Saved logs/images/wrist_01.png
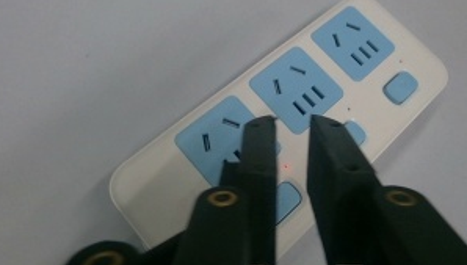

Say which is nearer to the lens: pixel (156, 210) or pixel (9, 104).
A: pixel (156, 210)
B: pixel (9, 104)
A: pixel (156, 210)
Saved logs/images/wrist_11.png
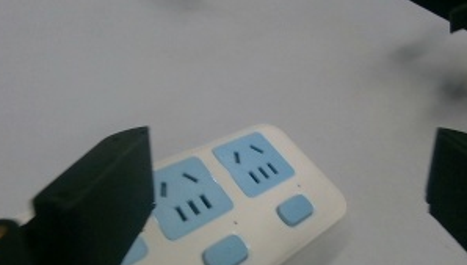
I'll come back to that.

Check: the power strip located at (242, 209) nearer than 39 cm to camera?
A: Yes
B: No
A: Yes
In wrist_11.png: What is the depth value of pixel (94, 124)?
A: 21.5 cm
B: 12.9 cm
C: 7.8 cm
A: 21.5 cm
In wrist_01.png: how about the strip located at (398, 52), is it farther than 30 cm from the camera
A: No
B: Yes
A: No
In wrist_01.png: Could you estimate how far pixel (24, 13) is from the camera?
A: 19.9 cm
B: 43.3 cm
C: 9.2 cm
A: 19.9 cm
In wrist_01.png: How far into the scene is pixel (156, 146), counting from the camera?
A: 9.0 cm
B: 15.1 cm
B: 15.1 cm
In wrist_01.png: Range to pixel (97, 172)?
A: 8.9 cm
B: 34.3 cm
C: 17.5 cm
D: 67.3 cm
C: 17.5 cm
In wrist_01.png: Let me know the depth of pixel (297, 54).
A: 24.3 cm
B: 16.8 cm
B: 16.8 cm
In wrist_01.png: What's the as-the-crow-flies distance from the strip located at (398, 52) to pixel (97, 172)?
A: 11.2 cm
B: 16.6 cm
B: 16.6 cm
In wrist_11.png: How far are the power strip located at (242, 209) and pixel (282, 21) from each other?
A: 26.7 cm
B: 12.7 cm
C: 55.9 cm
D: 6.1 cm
A: 26.7 cm
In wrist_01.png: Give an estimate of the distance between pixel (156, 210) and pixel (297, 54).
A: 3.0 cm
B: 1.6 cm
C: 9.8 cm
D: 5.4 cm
C: 9.8 cm
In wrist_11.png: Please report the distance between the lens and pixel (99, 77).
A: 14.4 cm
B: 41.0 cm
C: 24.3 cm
C: 24.3 cm
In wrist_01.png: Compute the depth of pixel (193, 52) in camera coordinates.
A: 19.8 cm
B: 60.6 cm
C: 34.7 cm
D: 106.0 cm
A: 19.8 cm
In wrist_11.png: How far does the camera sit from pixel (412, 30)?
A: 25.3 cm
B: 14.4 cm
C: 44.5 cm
C: 44.5 cm
